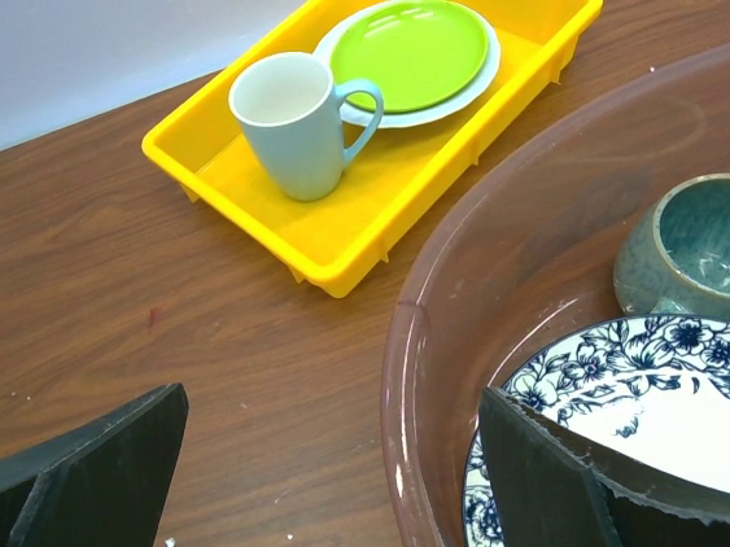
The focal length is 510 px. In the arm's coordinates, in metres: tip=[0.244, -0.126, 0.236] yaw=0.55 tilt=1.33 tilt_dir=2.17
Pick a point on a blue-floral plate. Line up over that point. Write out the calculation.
Blue-floral plate: pixel (665, 389)
Where the gripper would land: (402, 503)
Error right in the picture ≈ 0.155 m
Error up in the picture ≈ 0.046 m
Picture right, in the arm's axes = (cos(yaw), sin(yaw)) = (cos(0.55), sin(0.55)) = (0.853, 0.523)
Picture up, in the arm's axes = (-sin(yaw), cos(yaw)) = (-0.523, 0.853)
Move = error right × picture right + error up × picture up = 0.155 × (0.853, 0.523) + 0.046 × (-0.523, 0.853) = (0.108, 0.120) m
New position = tip + move = (0.244, -0.126) + (0.108, 0.120) = (0.352, -0.006) m
Distance to move = √(0.108² + 0.120²) = 0.161 m
Lined up already (within 0.02 m)? 0.161 ≥ 0.02, so no
